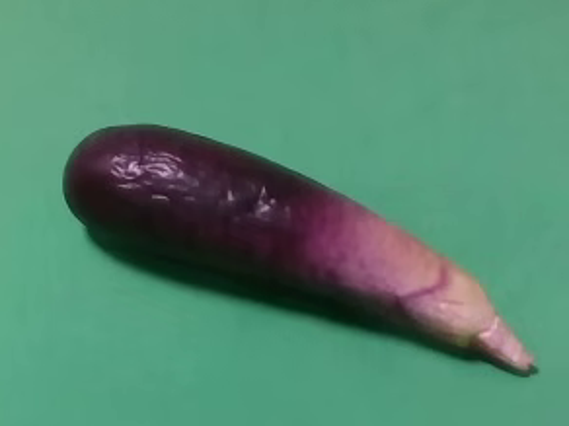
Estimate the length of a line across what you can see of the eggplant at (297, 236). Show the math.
Actual span: about 15.3 cm
Edge pixels: (65, 168), (483, 292)
Apparent span = sqrt((483 - 65)^2 + (292 - 168)^2) = 436 px
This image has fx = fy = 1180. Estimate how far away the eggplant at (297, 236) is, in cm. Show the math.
Depth = focal length * actual span / apparent span = 1180 * 15.3 / 436 = 41.4 cm
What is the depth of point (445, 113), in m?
0.481
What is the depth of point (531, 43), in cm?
50.0
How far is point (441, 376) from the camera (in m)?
0.416
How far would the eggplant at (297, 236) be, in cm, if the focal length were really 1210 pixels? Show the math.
Depth = focal length * actual span / apparent span = 1210 * 15.3 / 436 = 42.5 cm
